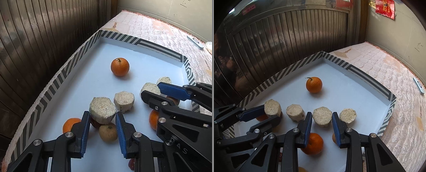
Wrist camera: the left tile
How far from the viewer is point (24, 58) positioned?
0.666 feet

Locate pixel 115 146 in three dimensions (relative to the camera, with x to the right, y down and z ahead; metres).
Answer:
(0.013, 0.079, 0.124)

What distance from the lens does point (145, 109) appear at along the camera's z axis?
0.515ft

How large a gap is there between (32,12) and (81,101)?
0.25m

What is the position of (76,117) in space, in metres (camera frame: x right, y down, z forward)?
(-0.042, 0.045, 0.145)

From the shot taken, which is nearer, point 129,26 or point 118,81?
point 118,81

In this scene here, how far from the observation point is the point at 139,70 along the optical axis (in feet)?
0.67

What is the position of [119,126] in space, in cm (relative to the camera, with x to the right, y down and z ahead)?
(1.3, 3.6, 9.3)

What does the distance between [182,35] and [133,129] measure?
0.55 metres

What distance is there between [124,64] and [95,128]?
0.11 m

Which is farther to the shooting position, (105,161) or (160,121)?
(105,161)

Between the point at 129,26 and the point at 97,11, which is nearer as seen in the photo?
the point at 129,26

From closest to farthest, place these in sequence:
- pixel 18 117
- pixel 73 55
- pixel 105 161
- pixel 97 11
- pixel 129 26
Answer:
1. pixel 105 161
2. pixel 73 55
3. pixel 18 117
4. pixel 129 26
5. pixel 97 11

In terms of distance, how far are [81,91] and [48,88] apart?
0.06m

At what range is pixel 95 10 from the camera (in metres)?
0.47

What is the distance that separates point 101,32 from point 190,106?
24.8 centimetres

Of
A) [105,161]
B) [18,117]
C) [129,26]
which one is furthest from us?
[129,26]

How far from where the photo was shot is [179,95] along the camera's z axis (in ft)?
0.41

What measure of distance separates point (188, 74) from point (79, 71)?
227 millimetres

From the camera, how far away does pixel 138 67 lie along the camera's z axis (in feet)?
0.69

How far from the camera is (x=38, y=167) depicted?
0.04 meters

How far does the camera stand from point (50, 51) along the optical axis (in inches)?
11.57

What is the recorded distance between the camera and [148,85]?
0.527 feet
